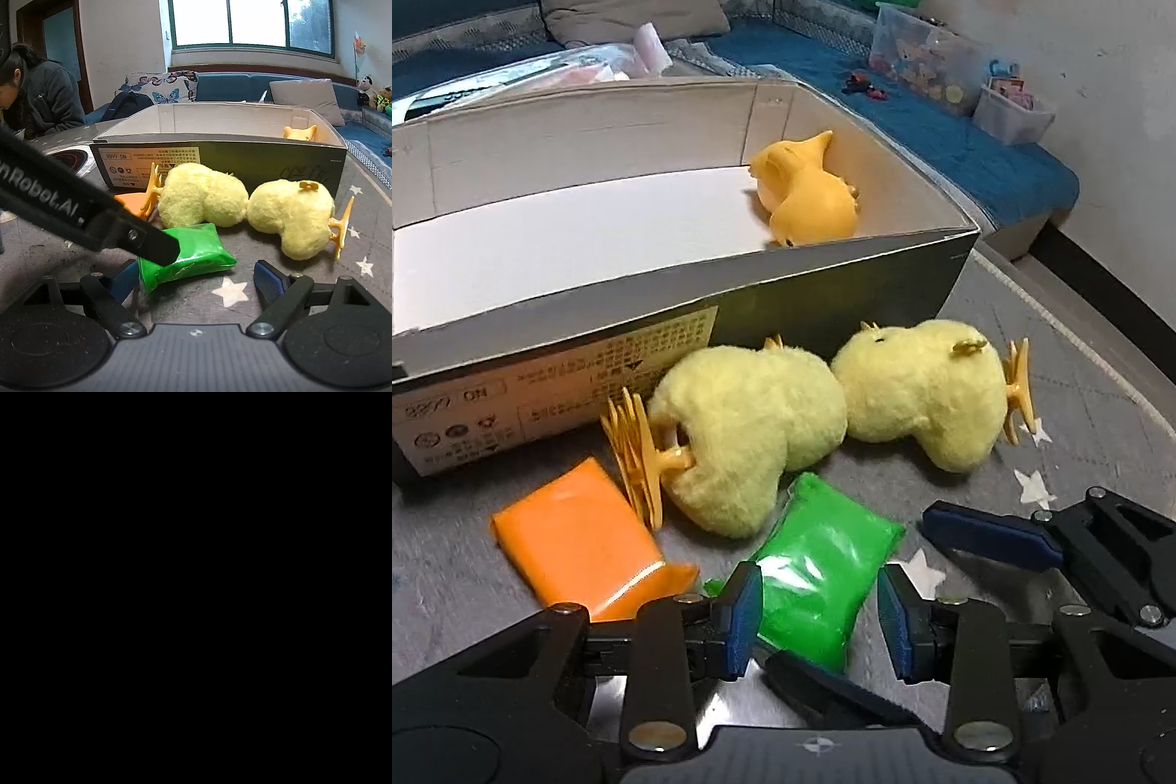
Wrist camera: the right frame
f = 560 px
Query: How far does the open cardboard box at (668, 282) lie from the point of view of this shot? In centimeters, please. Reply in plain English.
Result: It's 18.1 centimeters away.
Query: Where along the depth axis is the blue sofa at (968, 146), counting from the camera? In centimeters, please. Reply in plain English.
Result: Maybe 138.8 centimeters.
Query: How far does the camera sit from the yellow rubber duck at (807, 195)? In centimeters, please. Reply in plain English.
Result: I'd estimate 29.3 centimeters.
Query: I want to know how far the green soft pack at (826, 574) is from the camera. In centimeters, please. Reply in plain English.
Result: Close to 17.4 centimeters.
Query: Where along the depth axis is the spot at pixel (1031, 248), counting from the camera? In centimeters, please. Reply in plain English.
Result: It's 178.7 centimeters away.
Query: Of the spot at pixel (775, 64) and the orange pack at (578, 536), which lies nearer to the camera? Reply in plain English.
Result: It looks like the orange pack at (578, 536) is nearer.
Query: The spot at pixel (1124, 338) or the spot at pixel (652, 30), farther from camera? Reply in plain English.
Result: The spot at pixel (1124, 338) is deeper.
